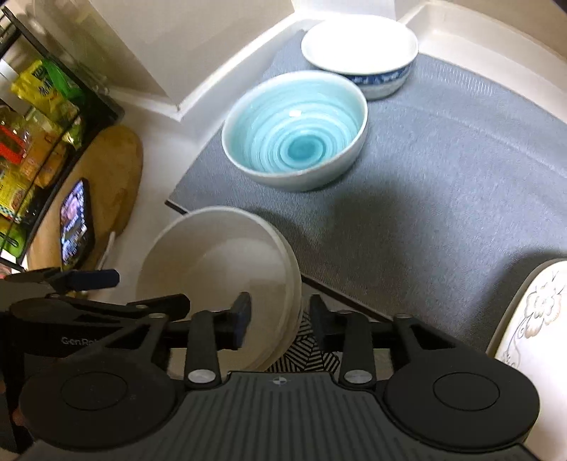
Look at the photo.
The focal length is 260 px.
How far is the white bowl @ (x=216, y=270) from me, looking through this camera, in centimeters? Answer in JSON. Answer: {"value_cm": 16.8}
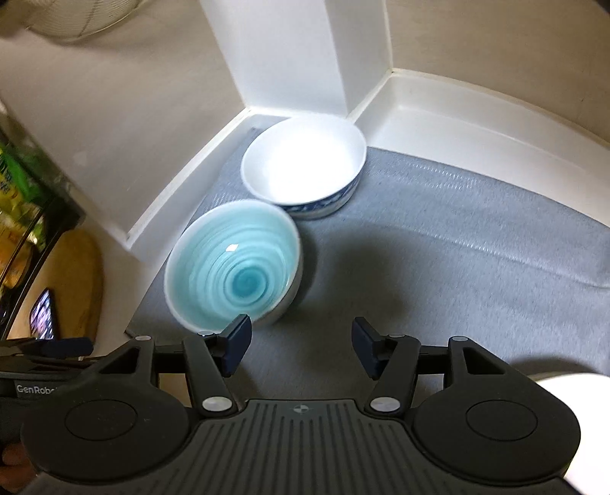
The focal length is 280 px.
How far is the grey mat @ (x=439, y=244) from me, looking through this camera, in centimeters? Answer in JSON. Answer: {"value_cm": 24.0}
